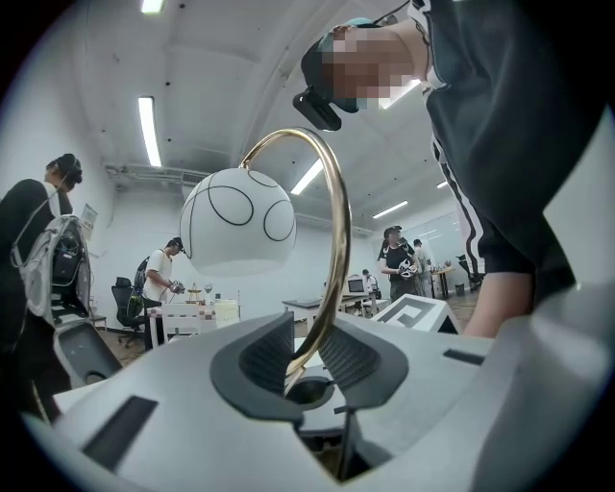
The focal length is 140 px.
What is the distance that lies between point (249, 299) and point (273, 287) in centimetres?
63.8

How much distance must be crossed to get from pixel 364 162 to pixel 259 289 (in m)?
4.00

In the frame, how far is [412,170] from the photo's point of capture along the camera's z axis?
3.46 metres

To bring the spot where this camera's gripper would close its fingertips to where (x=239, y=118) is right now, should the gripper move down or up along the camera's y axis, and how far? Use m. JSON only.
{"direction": "up", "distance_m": 2.009}

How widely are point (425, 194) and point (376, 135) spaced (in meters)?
3.24

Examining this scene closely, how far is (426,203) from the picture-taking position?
4154 millimetres

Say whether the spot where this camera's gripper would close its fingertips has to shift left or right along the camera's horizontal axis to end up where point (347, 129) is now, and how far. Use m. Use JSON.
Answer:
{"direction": "right", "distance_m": 0.758}

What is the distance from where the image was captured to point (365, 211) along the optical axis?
17.888 feet

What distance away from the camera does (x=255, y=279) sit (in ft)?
10.62

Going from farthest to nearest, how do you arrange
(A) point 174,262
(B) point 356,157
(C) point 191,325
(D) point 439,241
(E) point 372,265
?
(E) point 372,265, (D) point 439,241, (B) point 356,157, (A) point 174,262, (C) point 191,325

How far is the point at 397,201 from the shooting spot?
4.82 m

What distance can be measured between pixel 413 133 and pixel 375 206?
9.791ft

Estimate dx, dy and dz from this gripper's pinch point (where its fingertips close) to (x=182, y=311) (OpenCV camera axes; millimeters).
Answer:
(-1197, 581, 961)

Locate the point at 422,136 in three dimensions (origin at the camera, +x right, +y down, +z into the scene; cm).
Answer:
(263.5, -248.8, 236.7)

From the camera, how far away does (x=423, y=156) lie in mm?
2913

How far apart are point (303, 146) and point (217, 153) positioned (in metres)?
1.67

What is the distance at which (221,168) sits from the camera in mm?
2608

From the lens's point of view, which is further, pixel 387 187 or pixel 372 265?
pixel 372 265

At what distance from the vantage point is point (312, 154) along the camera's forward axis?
285.0 cm

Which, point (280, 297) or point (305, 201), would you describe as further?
point (305, 201)

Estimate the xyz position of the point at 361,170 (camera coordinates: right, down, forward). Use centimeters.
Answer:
(143.5, -197.1, 347.2)

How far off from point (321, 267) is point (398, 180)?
3.63 m

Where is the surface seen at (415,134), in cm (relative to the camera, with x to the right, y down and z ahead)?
(239.7, -246.8, 232.3)

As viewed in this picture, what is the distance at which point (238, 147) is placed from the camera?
223.4 cm

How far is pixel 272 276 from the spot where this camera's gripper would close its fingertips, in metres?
3.56

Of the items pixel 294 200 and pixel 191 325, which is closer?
pixel 191 325

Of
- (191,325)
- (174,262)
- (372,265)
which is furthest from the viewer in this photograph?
(372,265)
